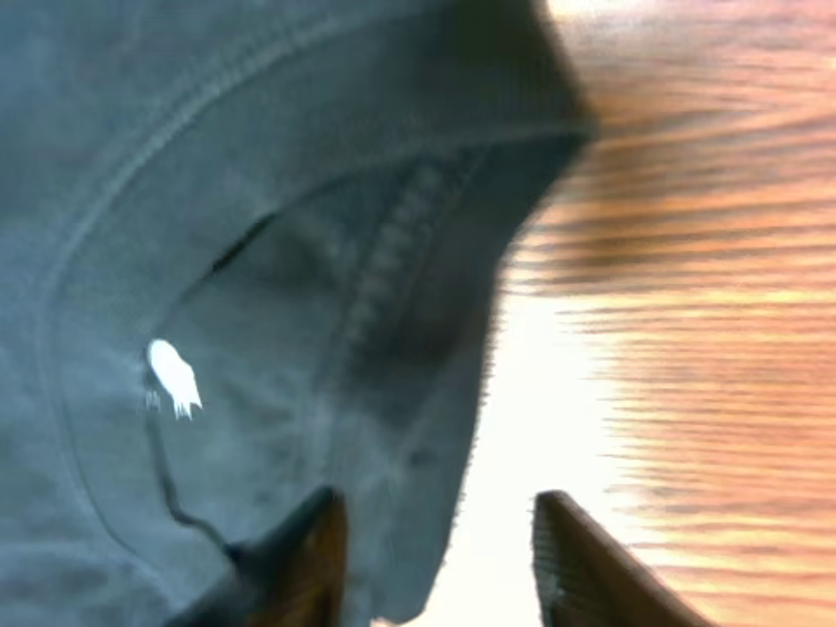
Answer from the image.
1. how far is the grey garment at (235,176) away from the gripper tips
8.0 cm
2. Sideways, where's the small white logo compared to the fingertips?
Left: 6.7 cm
3. How much further along its pointing direction must the tool tip go to reach the level of the small white logo?
5.1 cm
